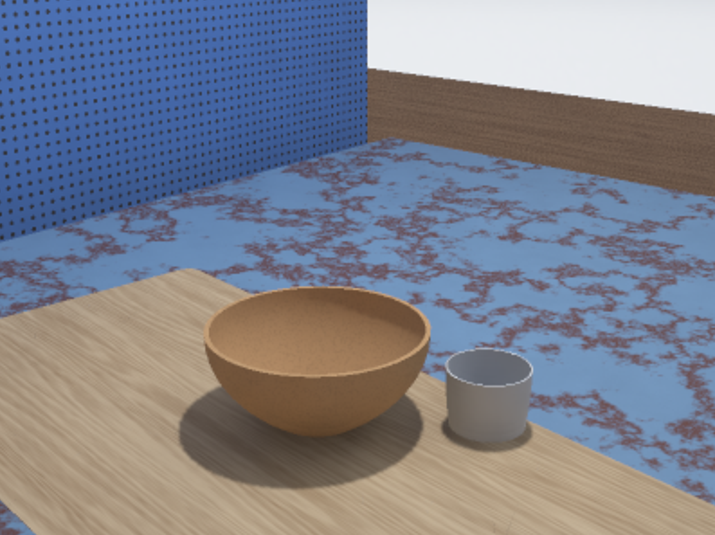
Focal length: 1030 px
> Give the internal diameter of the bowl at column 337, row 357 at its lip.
13.3 centimetres.
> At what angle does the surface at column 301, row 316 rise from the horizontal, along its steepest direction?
69 degrees.
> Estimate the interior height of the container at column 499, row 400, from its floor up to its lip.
3.1 centimetres.
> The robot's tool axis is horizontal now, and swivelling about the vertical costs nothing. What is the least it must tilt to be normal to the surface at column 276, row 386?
8 degrees.
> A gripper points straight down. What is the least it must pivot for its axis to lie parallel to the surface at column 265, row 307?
9 degrees.
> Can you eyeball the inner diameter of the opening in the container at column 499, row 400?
5.1 centimetres.
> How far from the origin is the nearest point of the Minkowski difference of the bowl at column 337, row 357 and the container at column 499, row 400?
1.3 centimetres.
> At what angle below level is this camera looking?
20 degrees.
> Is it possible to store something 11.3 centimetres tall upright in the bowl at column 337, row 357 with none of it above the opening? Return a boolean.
False
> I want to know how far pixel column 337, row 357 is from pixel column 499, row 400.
12.8 centimetres.
